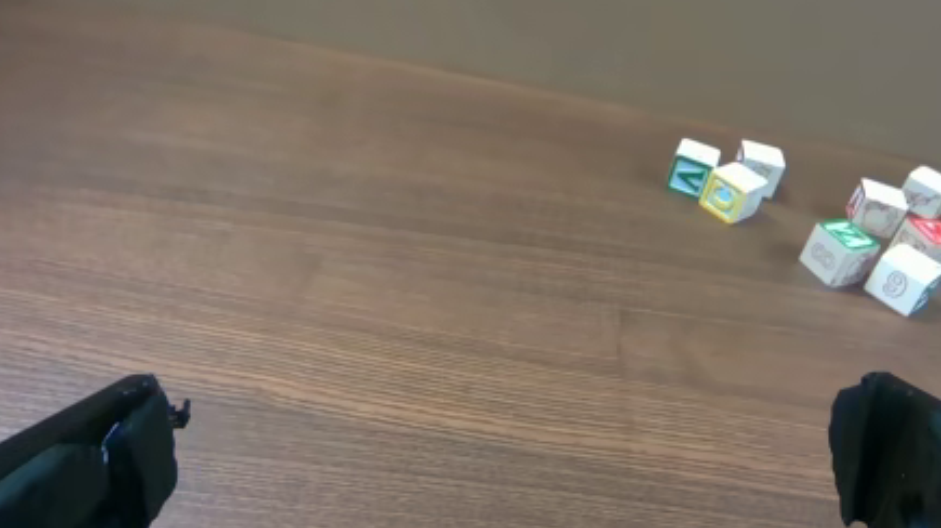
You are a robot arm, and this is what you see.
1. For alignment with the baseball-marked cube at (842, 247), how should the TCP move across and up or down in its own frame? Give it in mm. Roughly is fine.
right 205 mm / down 167 mm
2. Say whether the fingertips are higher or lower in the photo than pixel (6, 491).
higher
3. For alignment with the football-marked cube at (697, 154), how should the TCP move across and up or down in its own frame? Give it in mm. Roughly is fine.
right 131 mm / down 144 mm
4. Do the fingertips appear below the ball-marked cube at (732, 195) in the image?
yes
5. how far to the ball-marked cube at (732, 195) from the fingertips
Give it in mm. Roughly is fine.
419 mm
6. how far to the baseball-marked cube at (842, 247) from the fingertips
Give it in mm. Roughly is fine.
400 mm
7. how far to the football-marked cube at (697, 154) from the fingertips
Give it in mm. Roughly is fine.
433 mm
